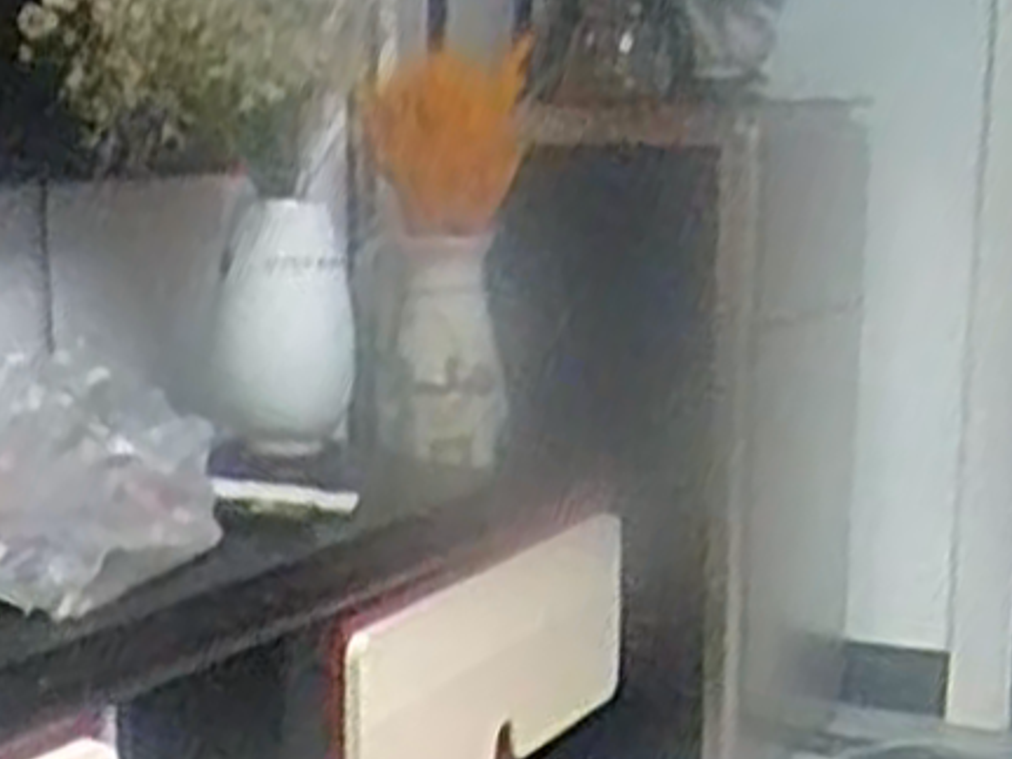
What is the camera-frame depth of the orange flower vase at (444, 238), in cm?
185.5
